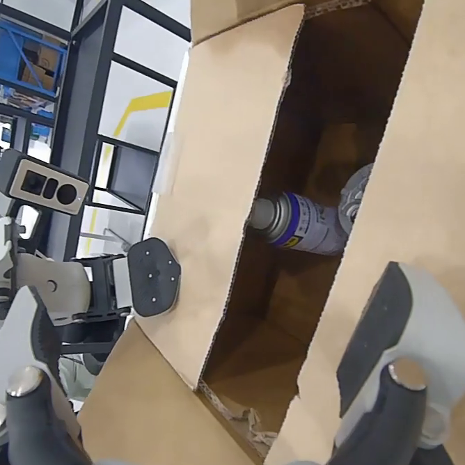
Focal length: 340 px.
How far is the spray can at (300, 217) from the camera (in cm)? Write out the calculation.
Physical span ≈ 4.0 cm
Edges: (294, 248), (305, 197)
Span in pixels = √((305 − 294)² + (248 − 197)²) = 52 px
Depth = focal length × physical span ÷ span in pixels = 340 × 4.0 ÷ 52 = 26.2 cm
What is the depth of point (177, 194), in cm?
25.7
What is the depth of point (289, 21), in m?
0.18
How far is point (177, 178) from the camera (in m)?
0.26
